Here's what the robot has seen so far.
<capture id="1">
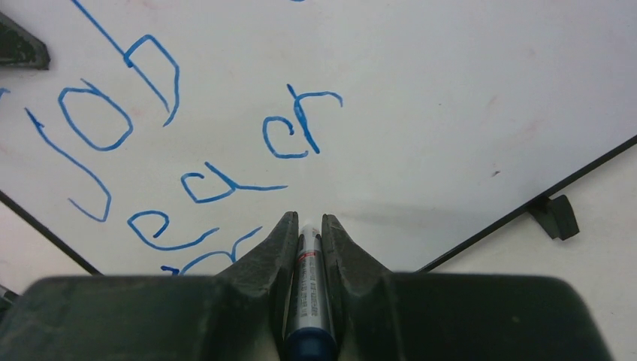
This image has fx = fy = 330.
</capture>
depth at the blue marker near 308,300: 8.2 cm
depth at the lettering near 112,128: 18.8 cm
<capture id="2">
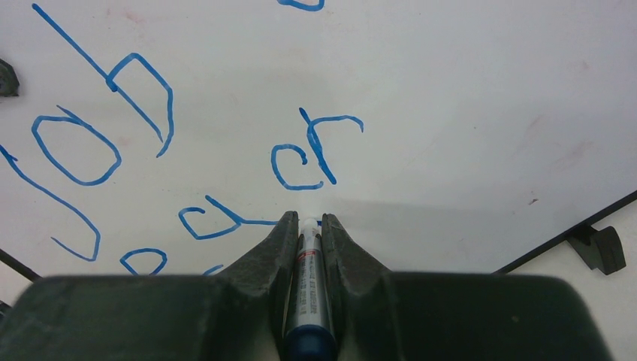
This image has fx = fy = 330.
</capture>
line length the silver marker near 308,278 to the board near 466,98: 12.6 cm
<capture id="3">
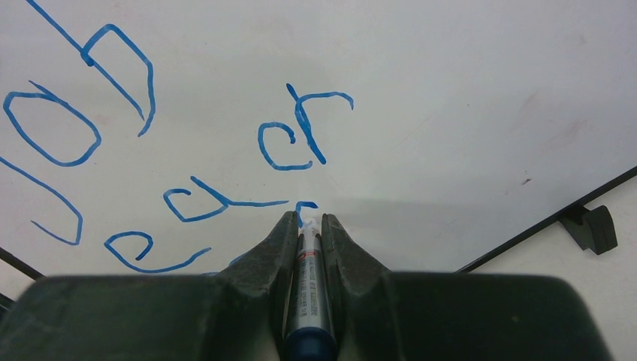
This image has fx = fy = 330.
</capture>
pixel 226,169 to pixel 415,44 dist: 11.0 cm
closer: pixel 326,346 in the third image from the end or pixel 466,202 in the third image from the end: pixel 326,346 in the third image from the end
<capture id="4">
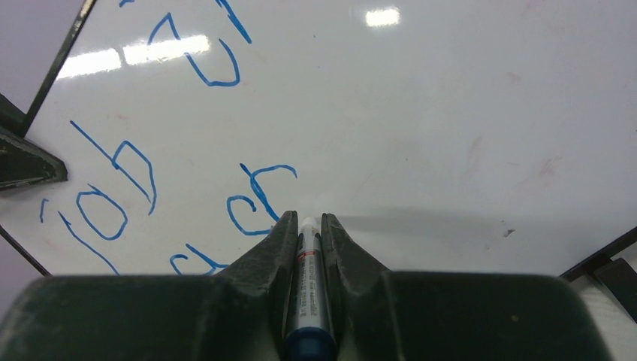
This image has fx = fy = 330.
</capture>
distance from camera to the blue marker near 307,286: 8.9 cm
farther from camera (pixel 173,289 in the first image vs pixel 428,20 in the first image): pixel 428,20 in the first image
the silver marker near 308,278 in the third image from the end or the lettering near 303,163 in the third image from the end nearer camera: the silver marker
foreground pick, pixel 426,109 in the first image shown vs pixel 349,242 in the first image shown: pixel 349,242 in the first image shown
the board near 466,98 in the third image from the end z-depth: 16.4 cm
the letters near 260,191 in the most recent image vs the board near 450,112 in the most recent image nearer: the board
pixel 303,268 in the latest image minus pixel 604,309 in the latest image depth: -6.6 cm
